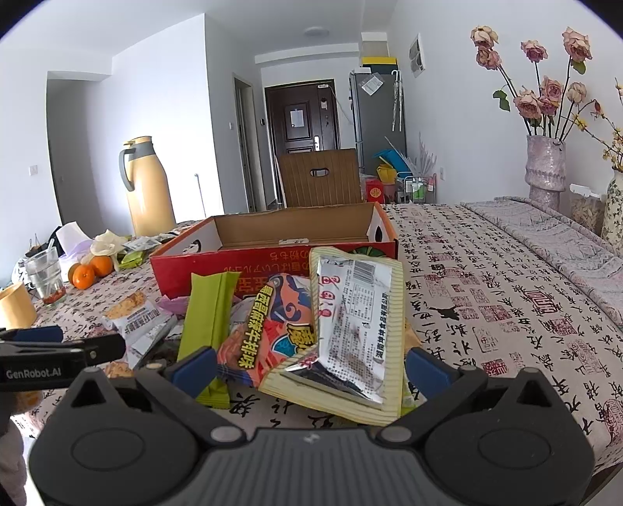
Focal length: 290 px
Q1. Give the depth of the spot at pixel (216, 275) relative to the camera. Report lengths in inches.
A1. 11.1 in

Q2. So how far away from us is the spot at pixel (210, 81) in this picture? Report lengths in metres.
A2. 2.349 m

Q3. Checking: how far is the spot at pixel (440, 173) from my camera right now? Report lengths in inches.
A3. 73.5 in

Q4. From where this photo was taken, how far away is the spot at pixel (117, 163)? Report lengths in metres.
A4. 2.679 m

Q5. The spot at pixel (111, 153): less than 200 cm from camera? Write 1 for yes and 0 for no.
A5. 0

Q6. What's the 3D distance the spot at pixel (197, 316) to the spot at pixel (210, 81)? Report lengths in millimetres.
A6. 3126 mm

